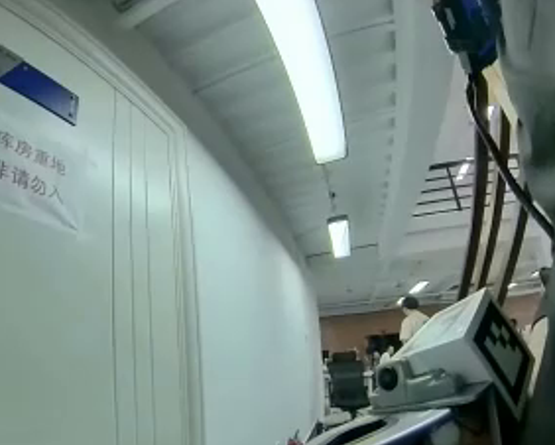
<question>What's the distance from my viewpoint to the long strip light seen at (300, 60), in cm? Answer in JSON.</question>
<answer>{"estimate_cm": 134.1}</answer>
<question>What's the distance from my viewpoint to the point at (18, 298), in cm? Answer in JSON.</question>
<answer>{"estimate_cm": 39.7}</answer>
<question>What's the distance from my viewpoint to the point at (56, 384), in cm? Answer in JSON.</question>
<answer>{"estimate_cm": 40.7}</answer>
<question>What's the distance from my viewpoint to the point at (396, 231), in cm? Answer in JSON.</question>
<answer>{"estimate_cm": 370.0}</answer>
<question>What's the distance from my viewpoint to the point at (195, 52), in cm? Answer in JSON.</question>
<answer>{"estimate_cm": 153.2}</answer>
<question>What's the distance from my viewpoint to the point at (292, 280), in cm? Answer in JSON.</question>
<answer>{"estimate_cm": 320.4}</answer>
